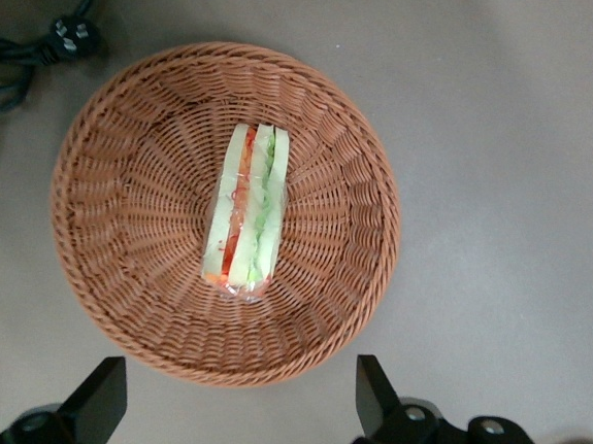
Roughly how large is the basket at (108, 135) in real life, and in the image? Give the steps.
Real size ≈ 29.3 cm
Edge pixels: (52, 214), (399, 214)
Size in the image = 399 − 52 = 347 px
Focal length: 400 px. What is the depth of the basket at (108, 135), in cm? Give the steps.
Depth = focal length × real size ÷ size in the image = 400 × 29.3 ÷ 347 = 33.8 cm
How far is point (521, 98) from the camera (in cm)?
36.4
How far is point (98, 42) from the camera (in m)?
0.36
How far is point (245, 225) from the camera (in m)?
0.28
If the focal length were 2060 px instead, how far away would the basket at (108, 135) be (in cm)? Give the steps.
Depth = focal length × real size ÷ size in the image = 2060 × 29.3 ÷ 347 = 173.9 cm
